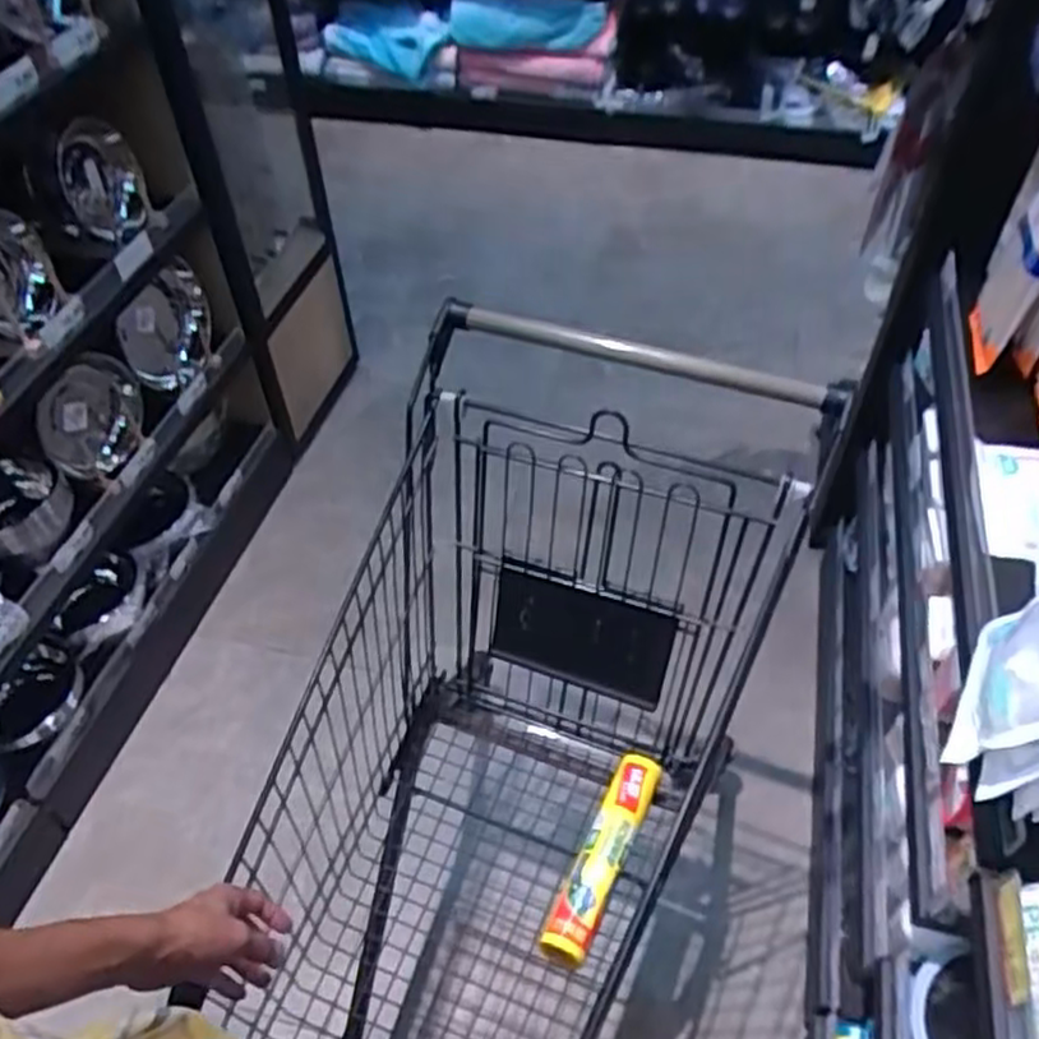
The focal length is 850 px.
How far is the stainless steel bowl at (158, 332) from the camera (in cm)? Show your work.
Edges: (204, 291), (131, 370)
True span ≈ 20.0 cm
Apparent span = sqrt((204 - 131)^2 + (370 - 291)^2) = 108 px
Depth = focal length * true span / apparent span = 850 * 20.0 / 108 = 157.4 cm
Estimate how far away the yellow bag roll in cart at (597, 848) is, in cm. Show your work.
Edges: (643, 755), (557, 957)
True span ≈ 26.4 cm
Apparent span = sqrt((643 - 557)^2 + (957 - 755)^2) = 220 px
Depth = focal length * true span / apparent span = 850 * 26.4 / 220 = 102.0 cm
